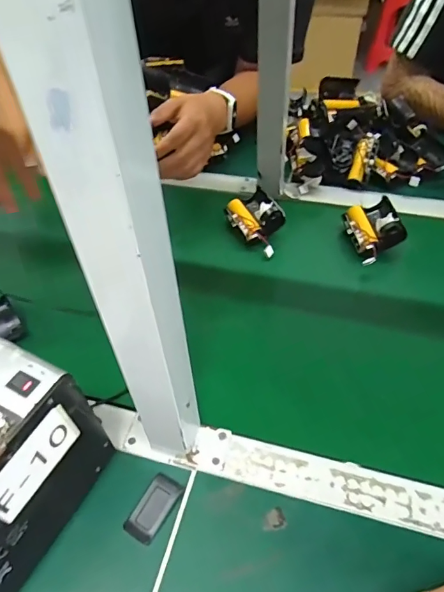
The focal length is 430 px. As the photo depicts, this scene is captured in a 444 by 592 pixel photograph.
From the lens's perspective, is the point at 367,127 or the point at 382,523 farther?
the point at 367,127

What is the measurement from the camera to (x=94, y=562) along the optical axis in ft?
1.168

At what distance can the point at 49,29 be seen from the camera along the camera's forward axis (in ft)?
0.487

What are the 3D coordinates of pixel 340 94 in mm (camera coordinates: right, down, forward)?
(216, -369, 791)

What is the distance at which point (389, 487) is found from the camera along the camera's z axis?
0.388 meters

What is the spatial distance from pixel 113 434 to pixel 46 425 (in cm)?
13.4

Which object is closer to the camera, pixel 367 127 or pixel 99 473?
pixel 99 473

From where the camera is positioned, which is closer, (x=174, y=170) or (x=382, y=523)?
(x=382, y=523)

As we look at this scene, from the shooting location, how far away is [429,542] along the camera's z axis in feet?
1.168

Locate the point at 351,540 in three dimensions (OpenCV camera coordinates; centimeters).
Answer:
(10.8, 20.3, 36.0)

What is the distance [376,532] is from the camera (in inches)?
14.28

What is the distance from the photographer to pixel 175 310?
292 mm

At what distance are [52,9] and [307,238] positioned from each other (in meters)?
0.562

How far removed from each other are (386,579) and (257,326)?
0.903 ft

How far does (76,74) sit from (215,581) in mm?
363

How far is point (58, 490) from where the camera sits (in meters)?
0.372

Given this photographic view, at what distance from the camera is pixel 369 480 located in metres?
0.391

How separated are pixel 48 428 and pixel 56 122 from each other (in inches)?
8.64

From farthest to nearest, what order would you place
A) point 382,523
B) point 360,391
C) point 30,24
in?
point 360,391 → point 382,523 → point 30,24

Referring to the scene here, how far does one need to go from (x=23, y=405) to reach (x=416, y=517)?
330mm

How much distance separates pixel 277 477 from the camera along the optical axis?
0.397m

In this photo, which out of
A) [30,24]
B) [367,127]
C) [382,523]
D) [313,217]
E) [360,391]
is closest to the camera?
[30,24]

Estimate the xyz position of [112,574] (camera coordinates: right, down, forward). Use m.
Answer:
(-0.088, 0.225, 0.350)
